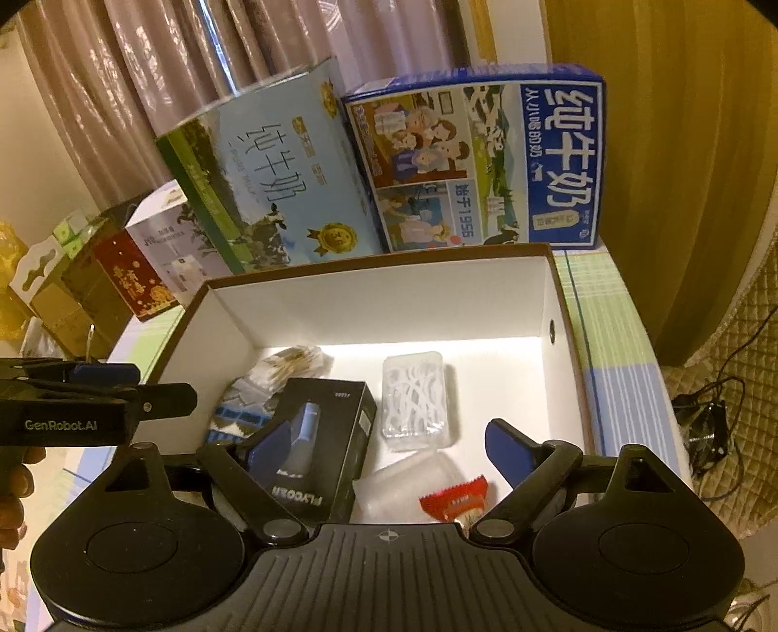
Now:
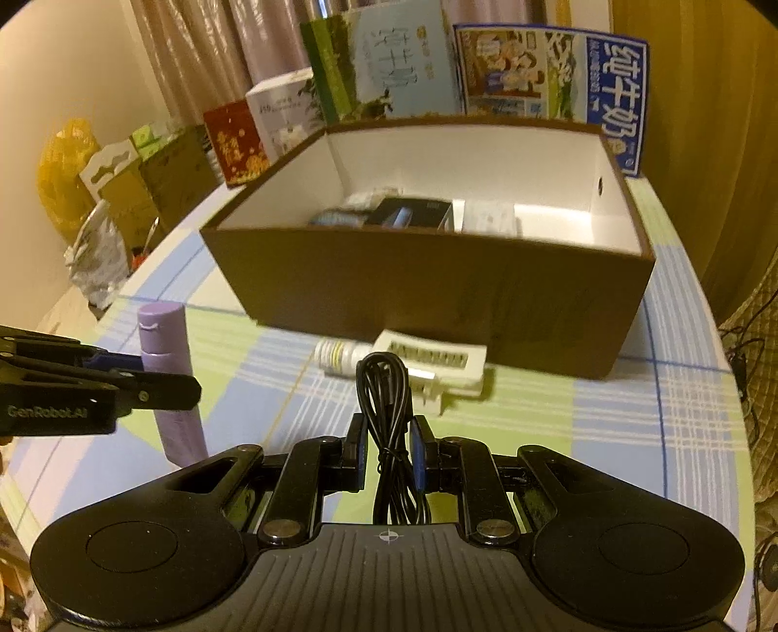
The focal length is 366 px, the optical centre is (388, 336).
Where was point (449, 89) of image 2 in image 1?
[348, 191]
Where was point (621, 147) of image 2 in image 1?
[573, 218]
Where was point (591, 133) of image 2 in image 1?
[534, 256]
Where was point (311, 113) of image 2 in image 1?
[198, 241]
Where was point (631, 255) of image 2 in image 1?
hidden
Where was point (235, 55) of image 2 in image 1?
[141, 125]
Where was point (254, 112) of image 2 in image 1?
[139, 245]
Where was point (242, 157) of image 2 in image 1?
[144, 289]
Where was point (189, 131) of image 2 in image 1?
[108, 220]
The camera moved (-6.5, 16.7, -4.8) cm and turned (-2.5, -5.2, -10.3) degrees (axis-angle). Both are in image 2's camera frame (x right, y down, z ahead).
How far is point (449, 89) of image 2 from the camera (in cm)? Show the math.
In image 1: (348, 191)
Lens distortion: too large to triangulate
Depth ≈ 41.7 cm
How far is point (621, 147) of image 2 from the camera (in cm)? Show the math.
In image 1: (573, 218)
Lens distortion: too large to triangulate
Depth ≈ 40.5 cm
